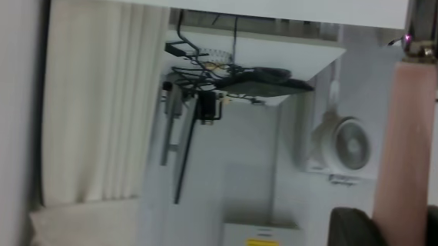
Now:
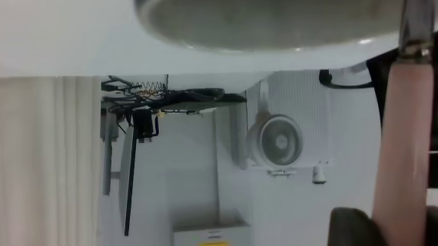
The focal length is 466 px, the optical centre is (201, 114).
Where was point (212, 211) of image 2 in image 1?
[265, 209]
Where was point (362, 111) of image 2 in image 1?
out of view
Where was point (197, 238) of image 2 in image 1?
[246, 233]
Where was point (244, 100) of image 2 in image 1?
[312, 90]
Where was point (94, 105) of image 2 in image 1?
[158, 42]
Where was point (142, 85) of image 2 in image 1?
[209, 54]
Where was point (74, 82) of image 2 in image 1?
[141, 12]
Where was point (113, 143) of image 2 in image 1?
[175, 119]
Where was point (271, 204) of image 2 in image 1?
[328, 211]
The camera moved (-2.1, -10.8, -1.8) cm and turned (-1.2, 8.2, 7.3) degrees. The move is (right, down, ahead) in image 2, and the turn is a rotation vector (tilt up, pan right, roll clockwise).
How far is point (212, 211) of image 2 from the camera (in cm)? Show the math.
Match in image 1: (265, 209)
Lens distortion: small
Corrected for the turn = (265, 209) rotated by (1.2, -8.2, -7.3) degrees = (209, 193)
Disparity in y = 193 - 211 = -18 px
Pixels from centre = 193 - 114 = 79 px
Depth = (focal length · move down - pixels from centre · move ahead) / disparity = (466 · (-10.8) - 79 · (-1.8)) / (-18) = (-5032.8 - (-142.2)) / (-18) = -4890.6 / (-18) = 271.7 cm
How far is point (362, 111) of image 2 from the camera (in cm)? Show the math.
Match in image 1: out of view, so can't triangulate
Depth by eye ≈ 284.0 cm
